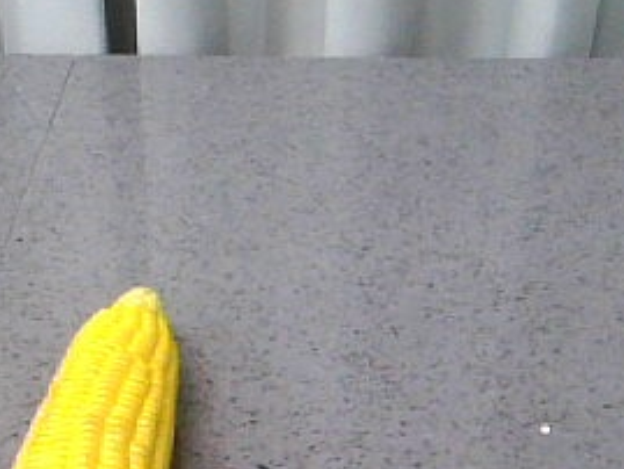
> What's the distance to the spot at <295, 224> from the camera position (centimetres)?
About 54.3 centimetres.
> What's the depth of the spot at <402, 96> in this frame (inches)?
About 26.0 inches.
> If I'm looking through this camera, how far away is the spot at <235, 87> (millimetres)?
About 664 millimetres.
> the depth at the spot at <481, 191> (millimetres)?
About 572 millimetres.
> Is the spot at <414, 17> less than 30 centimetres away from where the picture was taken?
Nope.
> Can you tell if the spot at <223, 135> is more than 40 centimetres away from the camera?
Yep.
